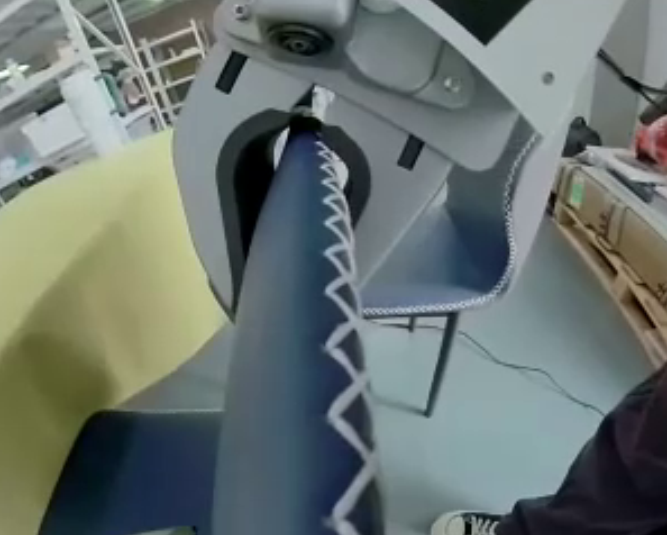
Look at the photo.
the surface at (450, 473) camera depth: 74.5 centimeters
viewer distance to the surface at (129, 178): 51.3 centimeters
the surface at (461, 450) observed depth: 79.0 centimeters
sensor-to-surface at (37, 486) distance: 18.0 centimeters
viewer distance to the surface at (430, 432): 83.7 centimeters
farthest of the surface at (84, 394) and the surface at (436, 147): The surface at (84, 394)
